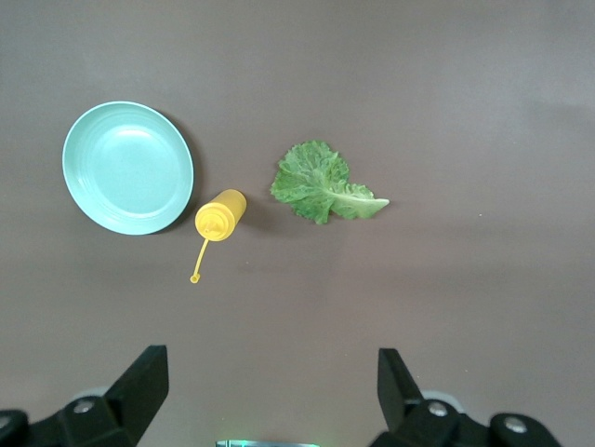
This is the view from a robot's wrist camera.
Looking at this image, would you say the yellow squeeze bottle sits within 4.9 inches of the gripper's fingertips in a direct line? True or false?

false

Quick check: if the gripper pushes 8.3 inches straight ahead, do the fingertips go beyond the lettuce leaf? True or false?

false

In this image, would the yellow squeeze bottle be right or left of the lettuce leaf?

left

With this view, which vertical direction should the gripper go to line up with the lettuce leaf?

up

